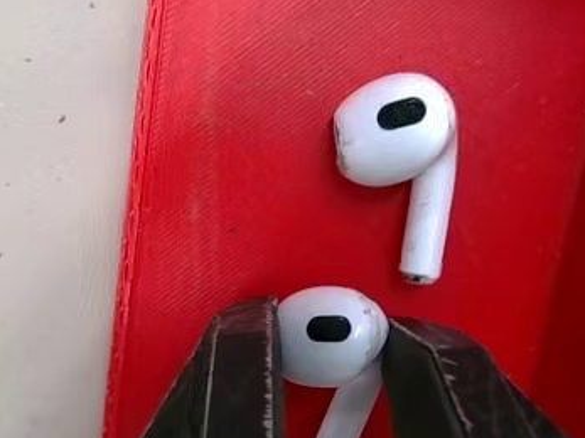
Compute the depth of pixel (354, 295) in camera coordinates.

Its depth is about 9.4 cm.

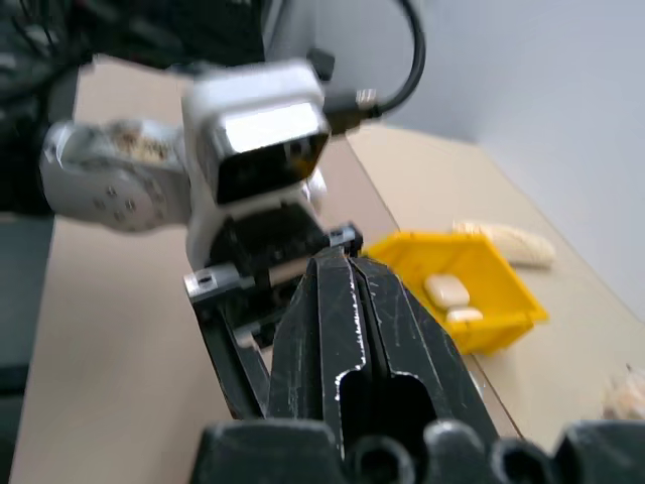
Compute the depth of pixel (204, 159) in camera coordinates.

Its depth is about 13.8 cm.

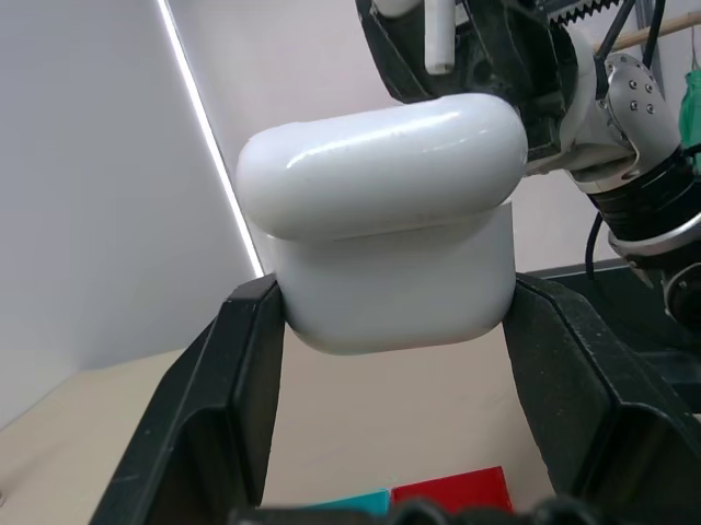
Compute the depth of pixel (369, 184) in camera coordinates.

Its depth is about 7.0 cm.

